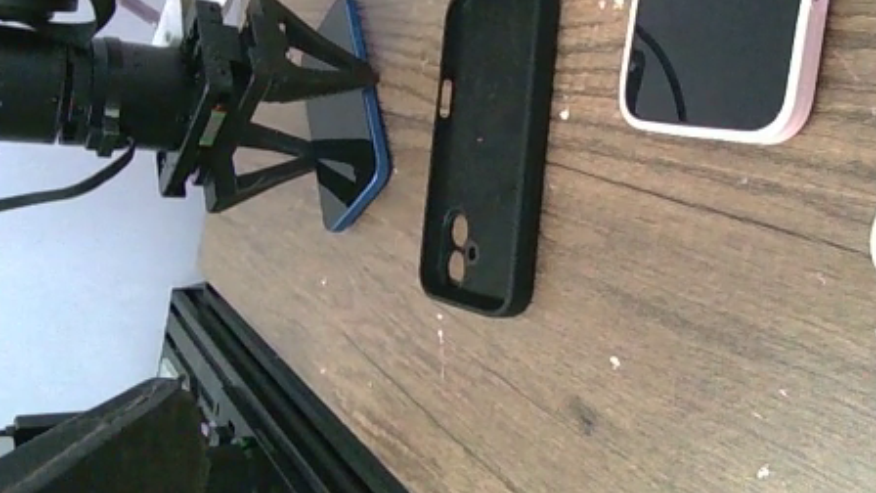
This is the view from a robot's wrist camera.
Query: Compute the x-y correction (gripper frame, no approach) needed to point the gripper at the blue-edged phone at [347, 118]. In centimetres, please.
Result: Left: 12.8 centimetres, then down: 10.8 centimetres
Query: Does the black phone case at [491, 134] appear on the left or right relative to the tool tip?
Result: Left
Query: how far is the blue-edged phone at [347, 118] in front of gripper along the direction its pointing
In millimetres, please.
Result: 360 millimetres
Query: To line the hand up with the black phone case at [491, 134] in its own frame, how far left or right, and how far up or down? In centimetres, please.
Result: Left: 3.0 centimetres, then down: 7.1 centimetres
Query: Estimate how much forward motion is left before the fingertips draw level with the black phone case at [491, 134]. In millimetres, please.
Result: 252 millimetres
